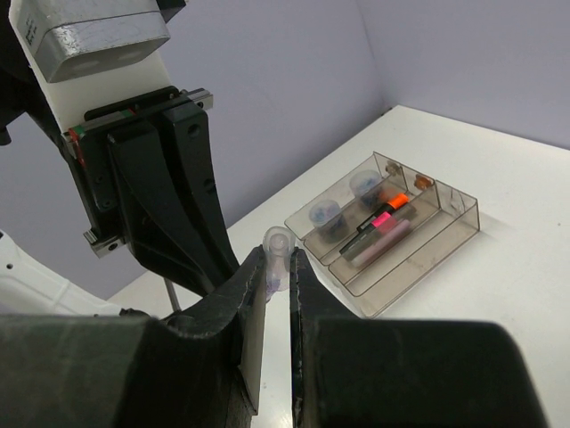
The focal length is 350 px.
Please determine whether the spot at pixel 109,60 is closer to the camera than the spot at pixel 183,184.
Yep.

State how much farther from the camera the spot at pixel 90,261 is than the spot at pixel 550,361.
36.9 centimeters.

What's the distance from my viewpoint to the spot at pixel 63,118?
15.6 centimeters.

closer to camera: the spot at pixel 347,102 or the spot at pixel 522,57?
The spot at pixel 522,57.

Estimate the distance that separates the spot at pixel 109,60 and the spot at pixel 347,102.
79.8 centimeters.

